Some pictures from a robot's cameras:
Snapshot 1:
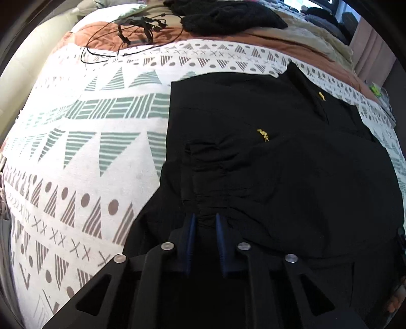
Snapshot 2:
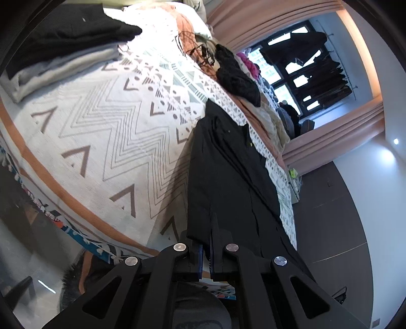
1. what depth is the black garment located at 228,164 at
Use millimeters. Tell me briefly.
It's about 477 mm away.
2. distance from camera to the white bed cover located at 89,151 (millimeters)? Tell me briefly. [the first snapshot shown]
181 mm.
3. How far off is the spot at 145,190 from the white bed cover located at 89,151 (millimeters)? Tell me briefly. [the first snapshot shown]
Roughly 119 mm in a straight line.
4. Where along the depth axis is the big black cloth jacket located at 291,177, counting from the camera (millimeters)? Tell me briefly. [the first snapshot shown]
143 mm or so.
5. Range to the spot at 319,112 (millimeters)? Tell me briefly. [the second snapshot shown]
Looks like 2162 mm.
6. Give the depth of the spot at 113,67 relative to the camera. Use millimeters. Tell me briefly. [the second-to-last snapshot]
It's roughly 266 mm from the lens.
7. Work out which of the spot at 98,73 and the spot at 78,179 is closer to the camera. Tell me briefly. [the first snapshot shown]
The spot at 78,179, it seems.
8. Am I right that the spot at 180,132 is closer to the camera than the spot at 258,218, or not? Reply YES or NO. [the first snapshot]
NO.
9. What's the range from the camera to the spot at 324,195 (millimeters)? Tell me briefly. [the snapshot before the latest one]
135 mm from the camera.
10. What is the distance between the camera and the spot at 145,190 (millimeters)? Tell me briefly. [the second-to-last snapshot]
Roughly 159 mm.
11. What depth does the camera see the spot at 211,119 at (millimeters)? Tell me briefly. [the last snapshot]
Roughly 511 mm from the viewpoint.
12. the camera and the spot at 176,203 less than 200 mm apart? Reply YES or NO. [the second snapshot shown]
NO.
